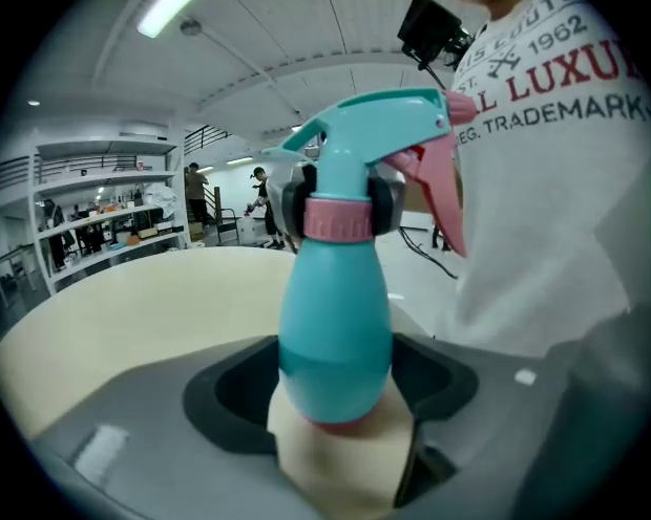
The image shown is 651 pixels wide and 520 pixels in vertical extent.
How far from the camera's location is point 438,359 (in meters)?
0.080

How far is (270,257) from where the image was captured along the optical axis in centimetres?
47.5

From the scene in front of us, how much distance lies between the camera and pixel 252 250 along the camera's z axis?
1.695ft

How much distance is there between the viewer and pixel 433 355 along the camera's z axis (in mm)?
83

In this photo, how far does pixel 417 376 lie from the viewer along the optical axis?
0.295 feet
